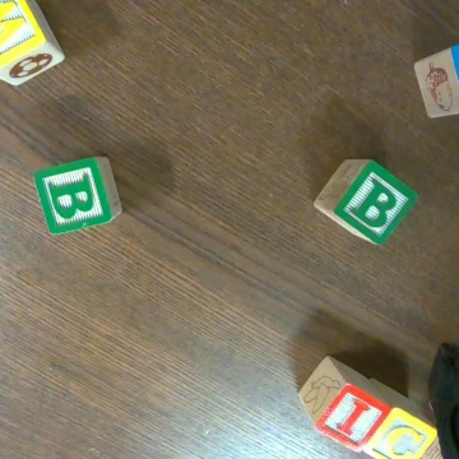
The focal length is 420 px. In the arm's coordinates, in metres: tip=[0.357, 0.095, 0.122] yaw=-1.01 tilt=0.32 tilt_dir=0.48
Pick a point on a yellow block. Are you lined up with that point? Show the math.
Yellow block: pixel (406, 435)
Going straight down, the gripper lands at: (192, 259)
Error right in the picture ~ 0.111 m
Error up in the picture ~ -0.086 m
Picture right, in the arm's axes = (cos(yaw), sin(yaw)) = (cos(-1.01), sin(-1.01)) = (0.532, -0.847)
Picture up, in the arm's axes = (-sin(yaw), cos(yaw)) = (0.847, 0.532)
Move = error right * picture right + error up * picture up = 0.111 * (0.532, -0.847) + (-0.086) * (0.847, 0.532) = (-0.014, -0.140) m
Goal = tip + move = (0.357, 0.095) + (-0.014, -0.140) = (0.343, -0.045) m
Distance to move = sqrt((-0.014)**2 + (-0.140)**2) = 0.141 m
Lined up (within 0.02 m)? 0.141 >= 0.02, so no
